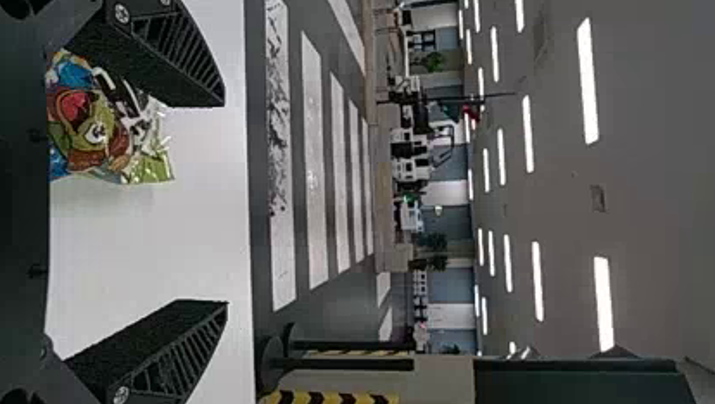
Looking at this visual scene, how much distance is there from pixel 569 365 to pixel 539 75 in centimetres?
512.7

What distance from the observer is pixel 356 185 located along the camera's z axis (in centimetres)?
523.1

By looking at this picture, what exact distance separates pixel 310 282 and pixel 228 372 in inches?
105.25

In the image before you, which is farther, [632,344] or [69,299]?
[632,344]

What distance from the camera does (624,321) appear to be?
3.287 m

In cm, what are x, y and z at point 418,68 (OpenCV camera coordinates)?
(215.6, -470.1, 1311.2)

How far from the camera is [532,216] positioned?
614.1 centimetres

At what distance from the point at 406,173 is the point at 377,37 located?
3457mm

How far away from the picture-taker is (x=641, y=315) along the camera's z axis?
118.43 inches

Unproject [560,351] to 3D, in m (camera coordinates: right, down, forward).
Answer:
(2.782, 2.051, 5.059)

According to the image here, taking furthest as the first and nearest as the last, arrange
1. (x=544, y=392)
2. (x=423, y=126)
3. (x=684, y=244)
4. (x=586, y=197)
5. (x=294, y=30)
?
(x=423, y=126), (x=586, y=197), (x=294, y=30), (x=684, y=244), (x=544, y=392)

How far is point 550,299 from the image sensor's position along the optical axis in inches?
213.60

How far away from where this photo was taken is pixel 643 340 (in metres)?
3.005

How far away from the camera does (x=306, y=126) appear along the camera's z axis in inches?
128.49

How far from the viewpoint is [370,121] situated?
21.544 feet

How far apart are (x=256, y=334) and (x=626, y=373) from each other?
5.842ft

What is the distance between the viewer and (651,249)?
2.824 m

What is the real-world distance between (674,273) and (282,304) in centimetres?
274.5

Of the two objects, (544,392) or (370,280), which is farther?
(370,280)

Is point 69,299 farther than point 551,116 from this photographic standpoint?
No

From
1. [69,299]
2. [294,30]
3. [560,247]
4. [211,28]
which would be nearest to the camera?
[69,299]

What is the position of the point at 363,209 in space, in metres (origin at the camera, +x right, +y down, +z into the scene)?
(0.095, 0.119, 5.742)

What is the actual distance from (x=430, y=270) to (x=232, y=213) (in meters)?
13.738
